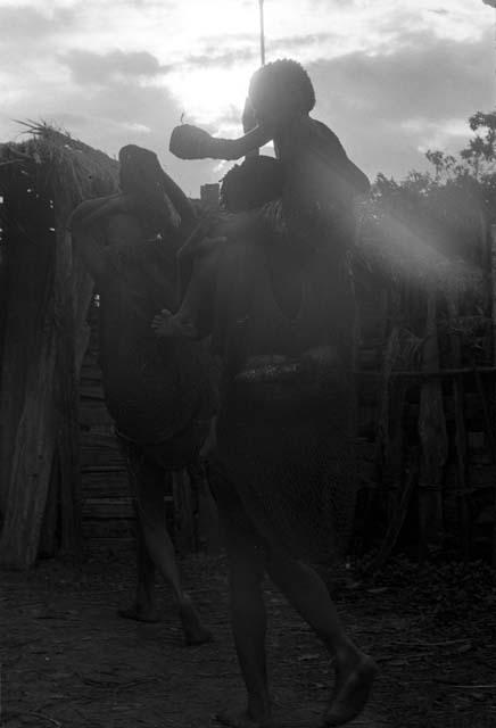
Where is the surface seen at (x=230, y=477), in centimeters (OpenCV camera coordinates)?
(-6, 36, 337)

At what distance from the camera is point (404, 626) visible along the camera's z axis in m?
5.57

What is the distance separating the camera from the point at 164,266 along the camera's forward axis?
16.8 ft

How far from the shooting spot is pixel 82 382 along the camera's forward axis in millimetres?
8234

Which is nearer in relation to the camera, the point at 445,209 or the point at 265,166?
the point at 265,166

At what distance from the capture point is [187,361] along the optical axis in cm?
521

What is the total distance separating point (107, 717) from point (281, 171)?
6.46 ft

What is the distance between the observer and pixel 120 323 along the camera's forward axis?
16.8ft

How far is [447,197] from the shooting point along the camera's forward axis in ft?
36.4

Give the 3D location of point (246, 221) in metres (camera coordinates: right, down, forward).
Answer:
(-0.01, -0.45, 3.30)

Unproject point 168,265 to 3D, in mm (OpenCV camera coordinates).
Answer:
(-385, -479, 5141)

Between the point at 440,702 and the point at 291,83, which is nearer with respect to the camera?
the point at 291,83

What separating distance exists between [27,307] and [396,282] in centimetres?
277

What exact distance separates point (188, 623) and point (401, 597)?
5.98 ft

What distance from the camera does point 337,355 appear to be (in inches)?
130

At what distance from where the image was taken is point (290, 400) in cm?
324

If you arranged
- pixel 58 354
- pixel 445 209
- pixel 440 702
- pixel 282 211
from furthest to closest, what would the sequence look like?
pixel 445 209
pixel 58 354
pixel 440 702
pixel 282 211

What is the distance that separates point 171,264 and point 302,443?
2.08 metres

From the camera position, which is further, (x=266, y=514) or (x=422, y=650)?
(x=422, y=650)

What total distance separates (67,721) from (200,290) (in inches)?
61.1

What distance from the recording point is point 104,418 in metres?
8.24

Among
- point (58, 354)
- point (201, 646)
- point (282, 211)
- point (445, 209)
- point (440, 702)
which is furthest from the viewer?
point (445, 209)

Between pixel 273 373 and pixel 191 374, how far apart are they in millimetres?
2028
